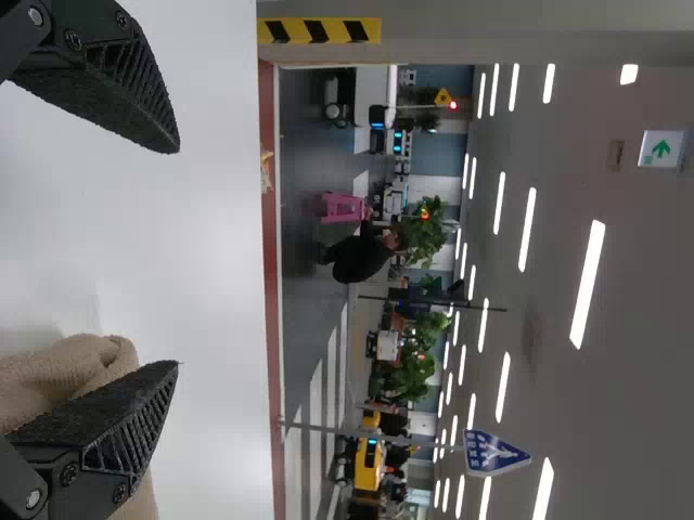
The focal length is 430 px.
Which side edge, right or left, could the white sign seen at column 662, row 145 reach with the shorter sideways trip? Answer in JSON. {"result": "right"}
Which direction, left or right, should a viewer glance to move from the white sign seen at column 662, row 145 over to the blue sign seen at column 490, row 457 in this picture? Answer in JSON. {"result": "left"}
